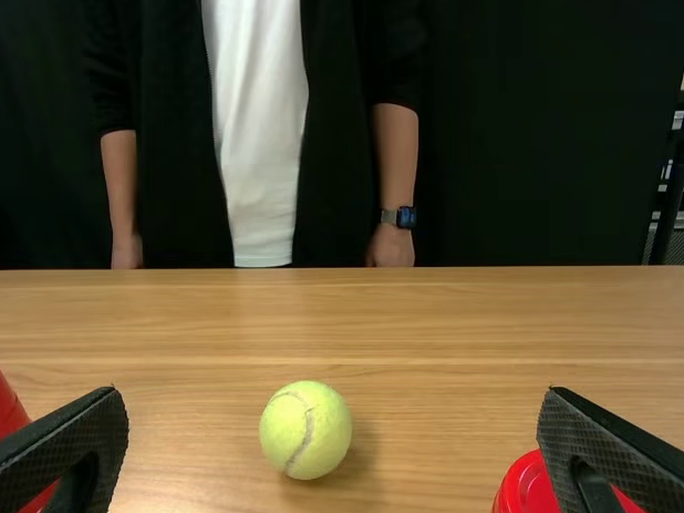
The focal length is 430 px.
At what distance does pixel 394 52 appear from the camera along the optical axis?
0.645 meters

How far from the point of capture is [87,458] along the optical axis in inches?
3.19

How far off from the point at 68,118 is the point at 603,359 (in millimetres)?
883

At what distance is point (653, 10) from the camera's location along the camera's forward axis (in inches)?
28.58

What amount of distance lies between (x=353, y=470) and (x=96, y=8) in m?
0.731

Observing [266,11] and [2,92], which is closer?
[266,11]

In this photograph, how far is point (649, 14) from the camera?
0.728 meters

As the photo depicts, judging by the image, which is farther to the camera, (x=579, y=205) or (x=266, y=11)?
(x=579, y=205)

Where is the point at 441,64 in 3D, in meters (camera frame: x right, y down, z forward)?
(0.172, -0.334, 0.748)

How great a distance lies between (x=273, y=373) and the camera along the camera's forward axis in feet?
1.373

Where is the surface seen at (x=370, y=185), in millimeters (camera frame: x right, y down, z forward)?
(44, -111, 677)

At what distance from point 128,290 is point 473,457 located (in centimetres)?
50.0

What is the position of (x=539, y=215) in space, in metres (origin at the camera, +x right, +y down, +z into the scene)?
(0.380, -0.079, 0.833)

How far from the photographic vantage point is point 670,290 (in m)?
0.548

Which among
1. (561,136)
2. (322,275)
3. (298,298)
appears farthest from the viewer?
(561,136)

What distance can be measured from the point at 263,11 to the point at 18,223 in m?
0.642

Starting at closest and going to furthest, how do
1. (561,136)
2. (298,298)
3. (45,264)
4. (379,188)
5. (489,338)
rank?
(489,338) < (298,298) < (379,188) < (561,136) < (45,264)

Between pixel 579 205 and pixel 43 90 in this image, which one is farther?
pixel 579 205

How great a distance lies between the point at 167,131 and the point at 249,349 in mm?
364

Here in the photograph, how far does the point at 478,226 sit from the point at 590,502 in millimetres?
800

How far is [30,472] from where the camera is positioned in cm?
6.6

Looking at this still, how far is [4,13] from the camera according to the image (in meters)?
0.692

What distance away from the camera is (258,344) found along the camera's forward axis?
1.534 feet
